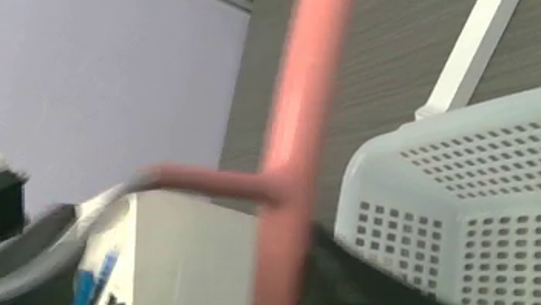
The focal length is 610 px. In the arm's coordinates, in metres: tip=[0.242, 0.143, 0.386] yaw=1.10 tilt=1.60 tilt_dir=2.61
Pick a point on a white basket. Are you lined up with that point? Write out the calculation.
White basket: pixel (486, 202)
Where the gripper would land if lowered straight down: right of the picture
Gap right in the picture ≈ -0.113 m
Gap up in the picture ≈ 0.221 m
Picture right, in the arm's axes = (cos(yaw), sin(yaw)) = (cos(1.10), sin(1.10)) = (0.454, 0.891)
Picture up, in the arm's axes = (-sin(yaw), cos(yaw)) = (-0.891, 0.454)
Move = gap right · picture right + gap up · picture up = -0.113 · (0.454, 0.891) + 0.221 · (-0.891, 0.454) = (-0.248, 0.000) m
Target = tip + move = (0.242, 0.143) + (-0.248, 0.000) = (-0.006, 0.143) m
Length of the move = √((-0.248)² + 0.000²) = 0.248 m
Lined up (within 0.02 m)? 0.248 ≥ 0.02, so no
